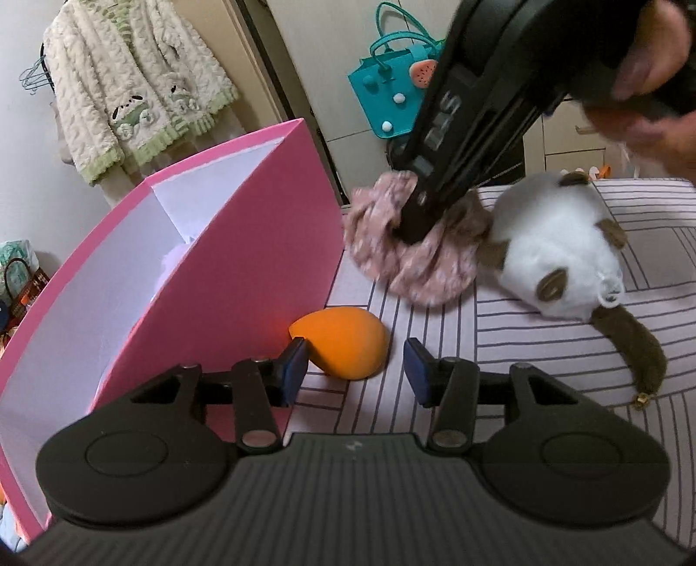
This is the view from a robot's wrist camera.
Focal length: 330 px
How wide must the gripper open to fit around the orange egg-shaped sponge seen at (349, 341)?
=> Approx. 0.041 m
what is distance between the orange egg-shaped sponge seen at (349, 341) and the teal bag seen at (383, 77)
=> Approx. 0.705 m
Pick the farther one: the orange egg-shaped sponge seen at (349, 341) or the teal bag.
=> The teal bag
